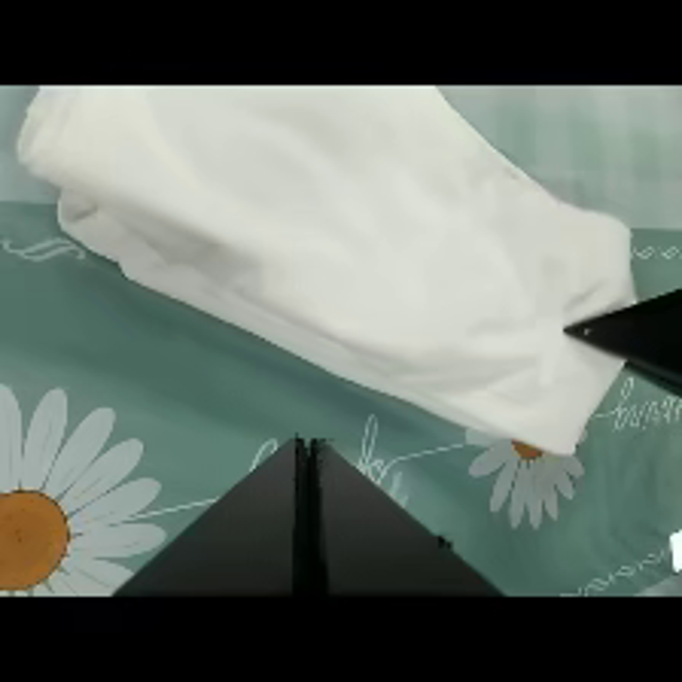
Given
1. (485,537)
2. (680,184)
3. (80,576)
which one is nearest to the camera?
(80,576)

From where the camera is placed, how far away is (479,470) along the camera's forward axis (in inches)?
17.20

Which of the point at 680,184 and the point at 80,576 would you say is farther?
the point at 680,184

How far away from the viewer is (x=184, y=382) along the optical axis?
12.91 inches

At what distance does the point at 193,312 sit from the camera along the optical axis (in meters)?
0.333

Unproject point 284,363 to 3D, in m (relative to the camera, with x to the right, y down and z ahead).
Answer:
(-0.016, 0.005, 0.361)

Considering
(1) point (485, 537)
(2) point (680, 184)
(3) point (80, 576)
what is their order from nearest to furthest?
1. (3) point (80, 576)
2. (1) point (485, 537)
3. (2) point (680, 184)

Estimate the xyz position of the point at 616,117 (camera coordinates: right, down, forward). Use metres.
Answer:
(0.224, -0.177, 0.549)

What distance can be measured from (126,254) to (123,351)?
0.041 metres

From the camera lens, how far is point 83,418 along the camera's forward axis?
30.0cm

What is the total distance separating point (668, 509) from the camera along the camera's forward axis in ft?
1.826

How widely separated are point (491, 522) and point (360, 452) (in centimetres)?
11.1

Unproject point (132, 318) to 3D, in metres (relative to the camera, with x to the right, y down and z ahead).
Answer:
(-0.080, -0.015, 0.316)

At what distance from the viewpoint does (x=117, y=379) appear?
12.21 inches

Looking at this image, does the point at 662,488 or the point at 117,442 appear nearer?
the point at 117,442

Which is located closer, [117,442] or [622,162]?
[117,442]

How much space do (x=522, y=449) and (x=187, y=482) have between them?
23.0 centimetres

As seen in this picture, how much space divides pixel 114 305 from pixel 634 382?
39.8cm

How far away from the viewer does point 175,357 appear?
1.071 ft

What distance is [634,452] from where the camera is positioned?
0.536 metres

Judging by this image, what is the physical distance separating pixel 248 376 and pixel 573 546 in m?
0.272

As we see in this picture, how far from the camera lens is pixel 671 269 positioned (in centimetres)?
58.3

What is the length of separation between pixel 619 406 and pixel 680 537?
0.404 feet
